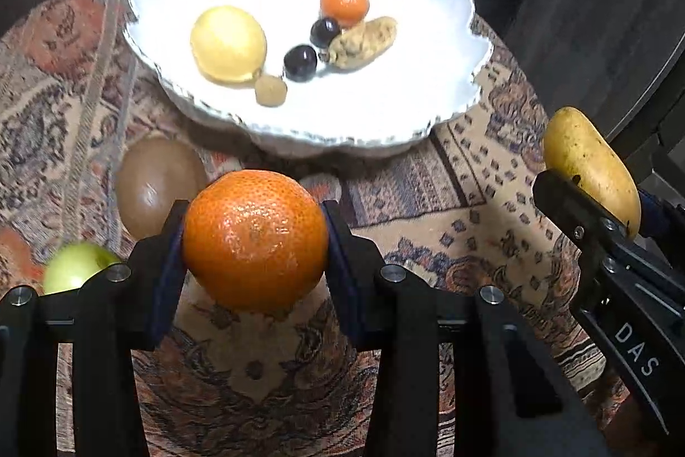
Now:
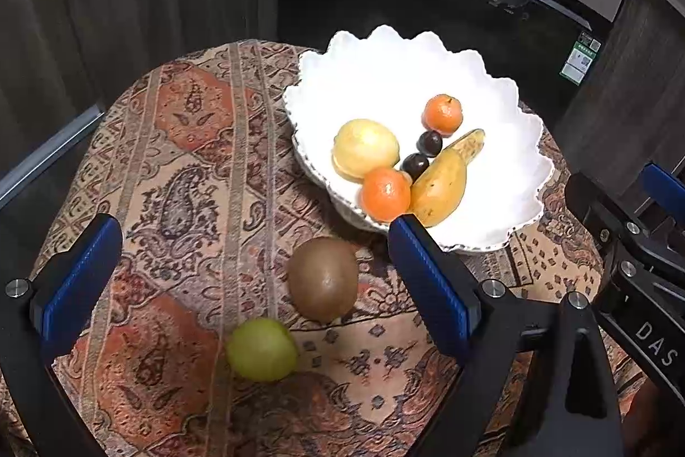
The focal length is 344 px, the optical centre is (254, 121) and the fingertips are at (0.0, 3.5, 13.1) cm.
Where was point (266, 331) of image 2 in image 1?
[75, 255]
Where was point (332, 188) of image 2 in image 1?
[174, 86]
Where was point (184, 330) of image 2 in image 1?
[22, 265]
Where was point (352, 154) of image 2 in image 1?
[211, 48]
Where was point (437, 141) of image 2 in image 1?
[331, 29]
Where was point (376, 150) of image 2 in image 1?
[238, 41]
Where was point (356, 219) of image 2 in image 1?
[205, 117]
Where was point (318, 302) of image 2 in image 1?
[137, 218]
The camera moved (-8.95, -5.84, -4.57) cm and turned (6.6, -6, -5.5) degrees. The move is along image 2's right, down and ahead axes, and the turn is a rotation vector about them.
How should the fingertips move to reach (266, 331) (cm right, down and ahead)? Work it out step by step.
In image 1: (75, 255)
Lens distortion: too large to triangulate
Estimated depth ~ 19.1 cm
Right of the camera ~ 0.8 cm
Down from the camera ~ 13.5 cm
From the fingertips = (right, down, depth) - fingertips = (0.8, 13.5, 19.1) - (0.0, 3.5, 13.1) = (0.8, 10.0, 6.0) cm
Between the fingers? no
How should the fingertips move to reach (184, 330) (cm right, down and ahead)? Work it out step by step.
In image 1: (22, 265)
Lens distortion: too large to triangulate
Estimated depth ~ 22.2 cm
Right of the camera ~ -5.3 cm
Down from the camera ~ 15.8 cm
From the fingertips = (right, down, depth) - fingertips = (-5.3, 15.8, 22.2) - (0.0, 3.5, 13.1) = (-5.3, 12.3, 9.1) cm
Between the fingers? no
